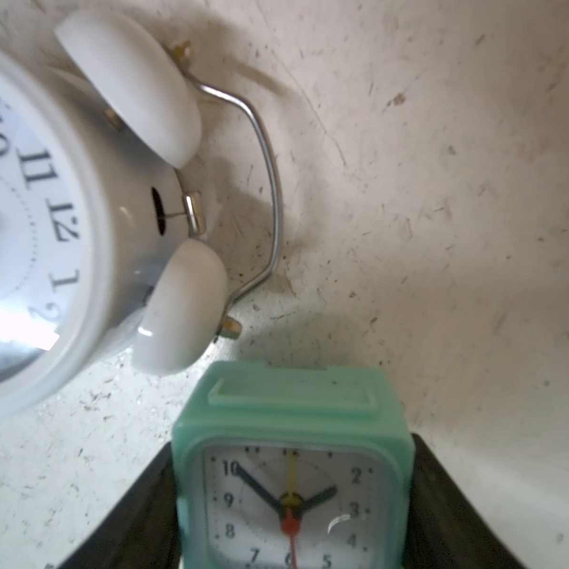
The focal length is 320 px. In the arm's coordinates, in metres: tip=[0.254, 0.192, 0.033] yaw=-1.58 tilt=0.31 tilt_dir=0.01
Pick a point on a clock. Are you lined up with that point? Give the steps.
Clock: pixel (17, 255)
Going straight down, the gripper lands at: (287, 460)
Gap right in the image ≈ -0.061 m
Gap up in the image ≈ 0.058 m
Image right, in the arm's axes = (cos(yaw), sin(yaw)) = (cos(-1.58), sin(-1.58)) = (-0.009, -1.000)
Image up, in the arm's axes = (-sin(yaw), cos(yaw)) = (1.000, -0.009)
Move = gap right × image right + gap up × image up = -0.061 × (-0.009, -1.000) + 0.058 × (1.000, -0.009) = (0.059, 0.060) m
Target = tip + move = (0.254, 0.192) + (0.059, 0.060) = (0.313, 0.252) m
Distance to move = √(0.059² + 0.060²) = 0.084 m
Lined up (within 0.02 m)? 0.084 ≥ 0.02, so no
